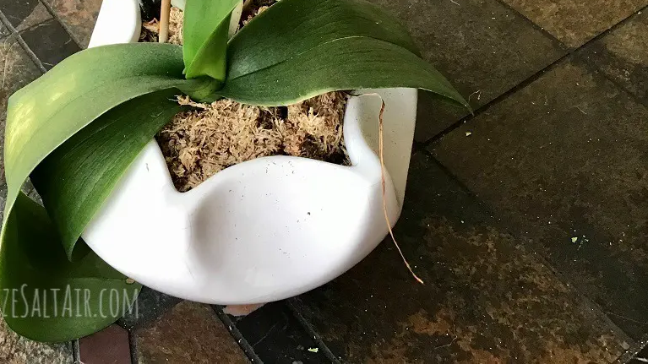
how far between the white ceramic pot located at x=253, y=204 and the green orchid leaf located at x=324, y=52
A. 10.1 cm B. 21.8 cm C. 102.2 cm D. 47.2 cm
A.
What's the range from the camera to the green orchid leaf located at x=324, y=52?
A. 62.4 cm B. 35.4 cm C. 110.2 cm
A.
